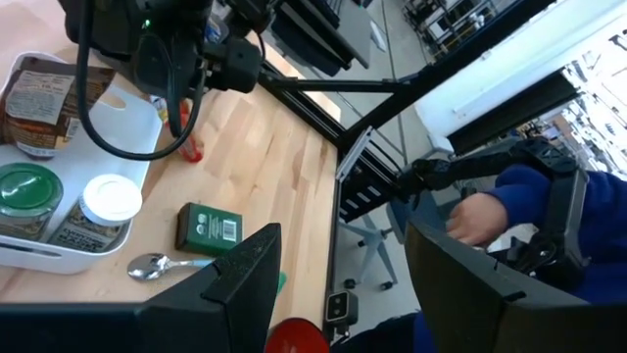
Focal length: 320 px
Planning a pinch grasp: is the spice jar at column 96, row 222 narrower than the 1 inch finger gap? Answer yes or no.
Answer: No.
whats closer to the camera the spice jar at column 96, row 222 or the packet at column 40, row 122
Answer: The spice jar.
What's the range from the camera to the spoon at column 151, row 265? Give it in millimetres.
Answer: Approx. 362 millimetres.
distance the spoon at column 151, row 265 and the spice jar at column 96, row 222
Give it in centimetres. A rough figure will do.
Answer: Approx. 12 centimetres.
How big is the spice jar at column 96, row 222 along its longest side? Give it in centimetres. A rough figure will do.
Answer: Approx. 7 centimetres.
